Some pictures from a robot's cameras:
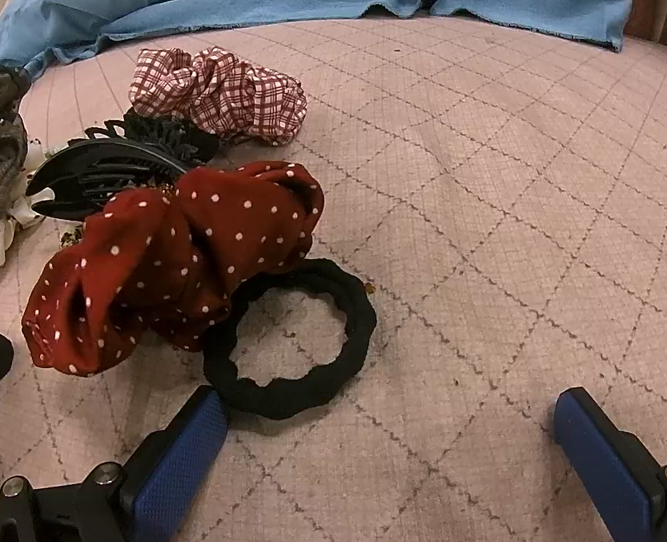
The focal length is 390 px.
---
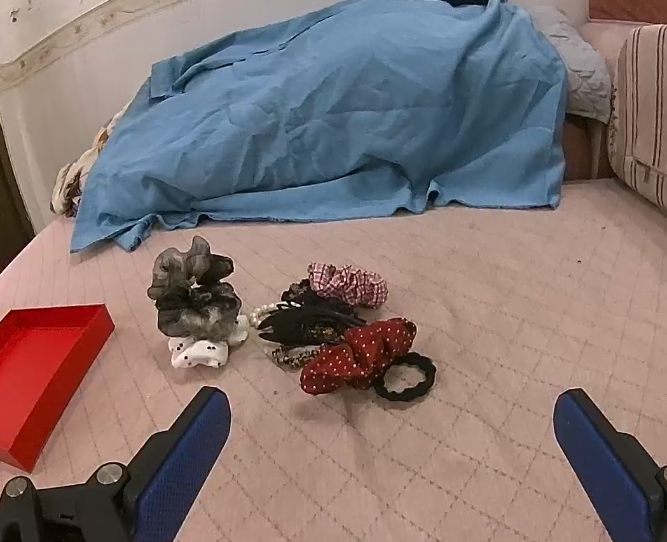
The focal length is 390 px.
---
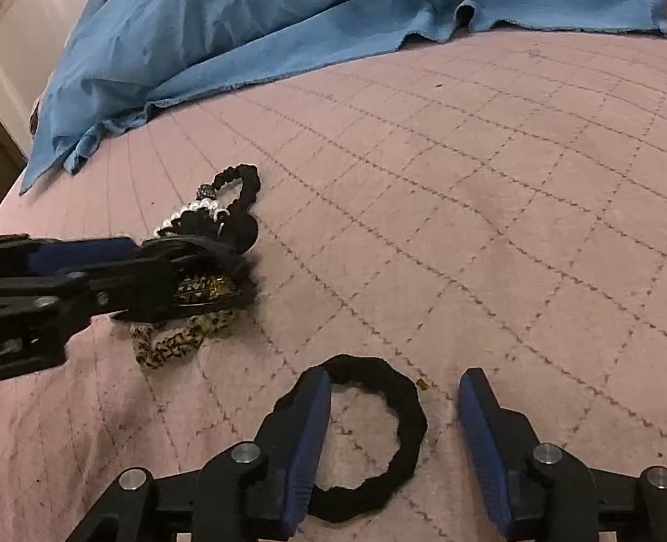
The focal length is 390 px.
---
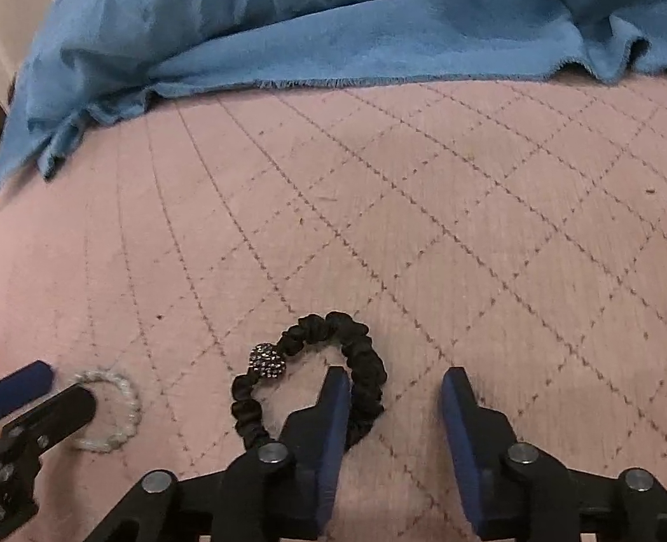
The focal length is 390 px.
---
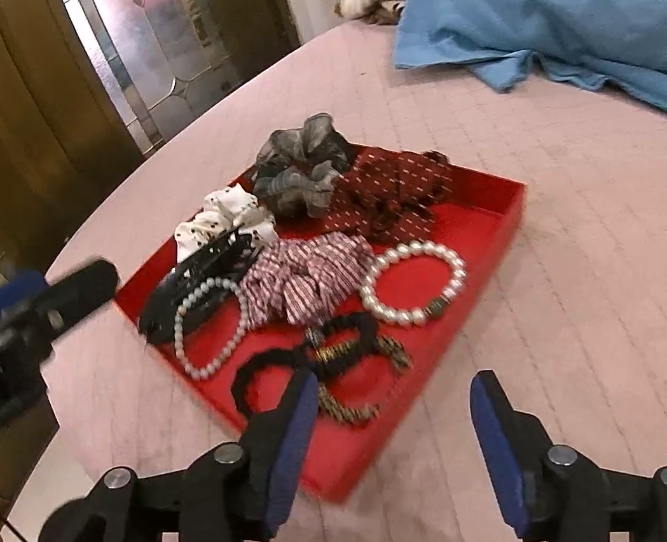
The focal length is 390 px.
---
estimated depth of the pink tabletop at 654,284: 20 centimeters
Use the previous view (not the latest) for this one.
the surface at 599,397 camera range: 10 centimeters
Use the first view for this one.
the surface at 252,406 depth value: 10 centimeters
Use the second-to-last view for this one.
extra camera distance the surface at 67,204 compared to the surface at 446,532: 19 centimeters
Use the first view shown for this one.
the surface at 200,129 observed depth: 16 centimeters
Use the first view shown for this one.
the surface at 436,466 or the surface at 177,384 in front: the surface at 436,466
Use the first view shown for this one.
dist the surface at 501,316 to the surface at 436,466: 5 centimeters
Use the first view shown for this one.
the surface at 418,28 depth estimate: 30 centimeters
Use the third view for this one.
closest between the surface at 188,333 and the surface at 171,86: the surface at 188,333
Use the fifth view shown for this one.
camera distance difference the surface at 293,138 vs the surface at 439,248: 6 centimeters
